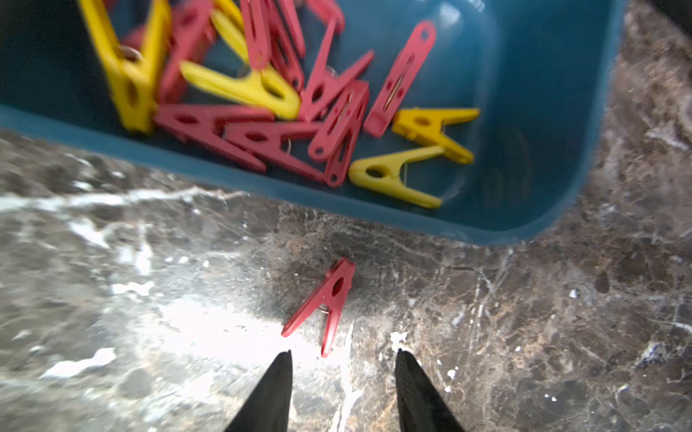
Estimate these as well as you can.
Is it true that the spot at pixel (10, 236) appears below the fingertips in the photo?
no

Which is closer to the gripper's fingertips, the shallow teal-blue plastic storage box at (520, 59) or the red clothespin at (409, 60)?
red clothespin

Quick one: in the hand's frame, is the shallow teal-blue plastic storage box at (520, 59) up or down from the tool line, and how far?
10.5 cm up

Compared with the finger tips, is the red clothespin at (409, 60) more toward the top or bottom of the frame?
top

